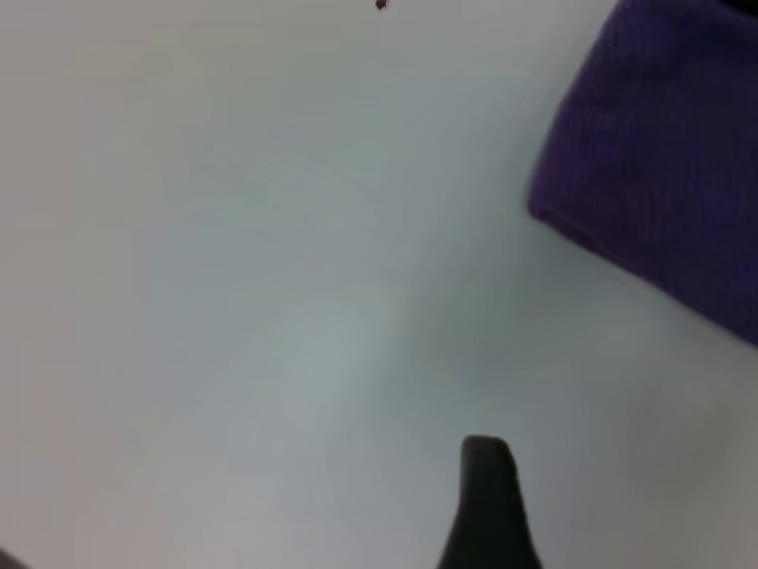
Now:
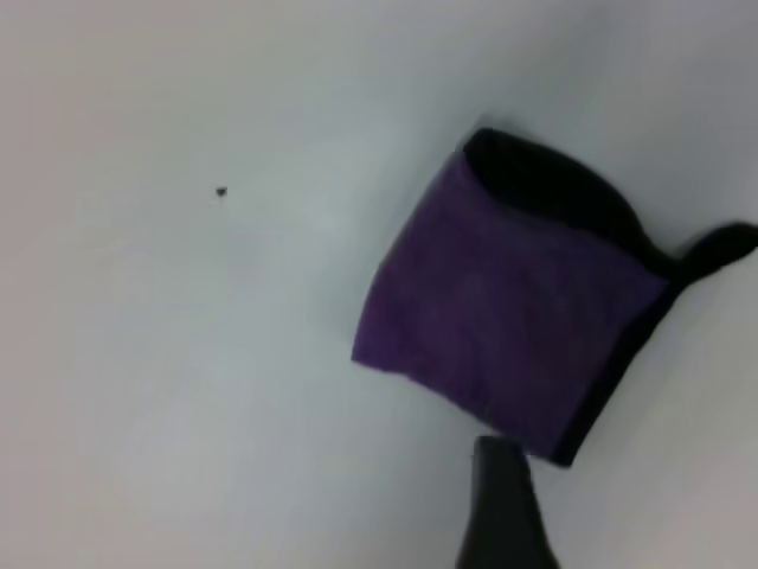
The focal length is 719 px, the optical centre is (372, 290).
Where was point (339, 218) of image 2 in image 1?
[508, 42]
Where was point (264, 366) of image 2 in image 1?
[409, 225]
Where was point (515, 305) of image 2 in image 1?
[722, 136]
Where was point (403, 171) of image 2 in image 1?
out of view
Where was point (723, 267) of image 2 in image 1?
out of view
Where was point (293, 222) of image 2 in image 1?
[454, 46]
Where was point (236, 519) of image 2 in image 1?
[361, 427]
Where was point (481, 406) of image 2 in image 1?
[675, 273]
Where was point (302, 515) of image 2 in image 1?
[443, 423]
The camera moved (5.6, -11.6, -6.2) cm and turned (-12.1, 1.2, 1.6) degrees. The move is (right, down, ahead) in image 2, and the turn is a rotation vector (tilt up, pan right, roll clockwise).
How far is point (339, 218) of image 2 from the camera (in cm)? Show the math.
In image 1: (508, 42)
Lens distortion: small
Corrected for the turn = (508, 42) rotated by (12.1, -1.2, -1.6) degrees = (496, -147)
Shift in y = -147 - 218 = -365 px
Pixels from centre = -147 - 290 = -437 px
Depth = (focal length · move down - pixels from centre · move ahead) / shift = (719 · (-11.6) - (-437) · (-6.2)) / (-365) = (-8340.4 - 2709.4) / (-365) = -11049.8 / (-365) = 30.3 cm
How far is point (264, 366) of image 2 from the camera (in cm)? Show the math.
In image 1: (409, 225)
Lens distortion: small
Corrected for the turn = (409, 225) rotated by (12.1, -1.2, -1.6) degrees = (391, 66)
Shift in y = 66 - 366 = -300 px
Pixels from centre = 66 - 290 = -224 px
Depth = (focal length · move down - pixels from centre · move ahead) / shift = (719 · (-11.6) - (-224) · (-6.2)) / (-300) = (-8340.4 - 1388.8) / (-300) = -9729.2 / (-300) = 32.4 cm
